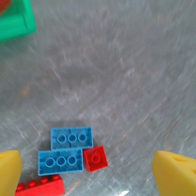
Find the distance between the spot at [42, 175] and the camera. about 24.0 centimeters
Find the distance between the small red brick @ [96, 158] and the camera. about 25.6 centimeters
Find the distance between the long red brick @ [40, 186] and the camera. about 21.1 centimeters
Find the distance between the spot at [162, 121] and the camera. about 34.1 centimeters
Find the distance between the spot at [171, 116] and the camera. about 35.3 centimeters
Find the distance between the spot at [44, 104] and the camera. about 27.1 centimeters
